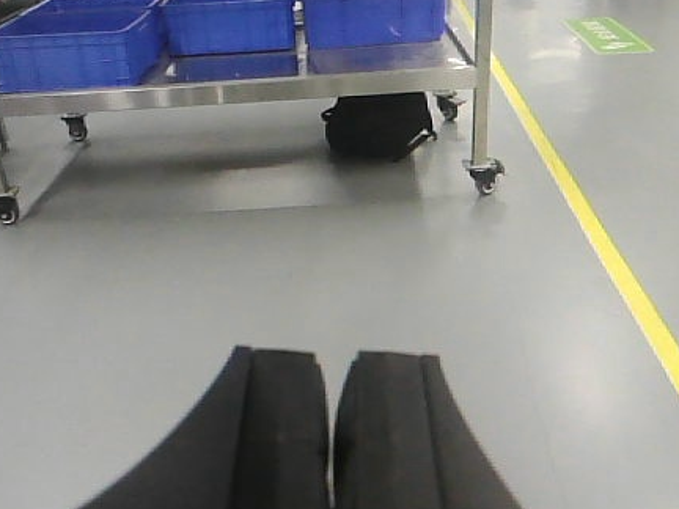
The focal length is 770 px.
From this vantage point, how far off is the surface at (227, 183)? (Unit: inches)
99.5 inches.

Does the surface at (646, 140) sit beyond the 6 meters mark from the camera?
No.

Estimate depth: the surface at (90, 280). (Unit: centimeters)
199.5 centimeters.

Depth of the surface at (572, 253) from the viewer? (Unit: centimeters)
202.6 centimeters.

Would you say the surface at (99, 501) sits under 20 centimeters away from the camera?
Yes.

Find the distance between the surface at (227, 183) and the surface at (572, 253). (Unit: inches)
44.0 inches.

